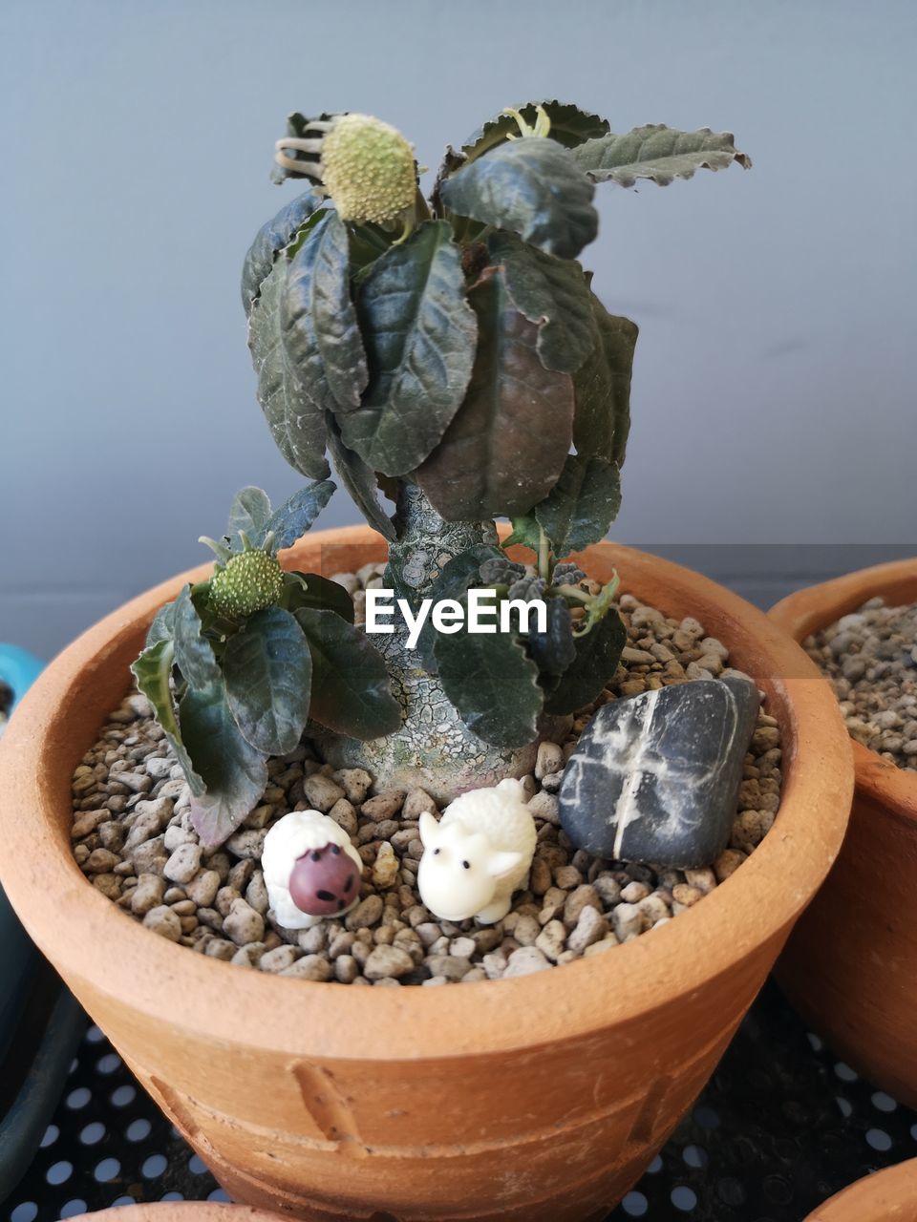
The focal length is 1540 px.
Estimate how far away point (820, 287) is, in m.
0.42
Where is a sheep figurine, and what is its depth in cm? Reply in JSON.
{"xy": [477, 853], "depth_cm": 28.0}
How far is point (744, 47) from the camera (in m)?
0.38
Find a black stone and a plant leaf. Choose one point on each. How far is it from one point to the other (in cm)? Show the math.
Black stone: pixel (662, 773), depth ≈ 29.3 cm
Plant leaf: pixel (501, 419), depth ≈ 26.9 cm
Gap in the image plane ≈ 7.2 cm
Depth gap = 29.3 - 26.9 = 2.4 cm
Distance = √(gap in the image plane² + depth gap²) = √(7.2² + 2.4²) = 7.6 cm
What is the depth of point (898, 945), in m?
0.33
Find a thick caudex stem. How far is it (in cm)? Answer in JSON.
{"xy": [420, 692], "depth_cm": 31.9}
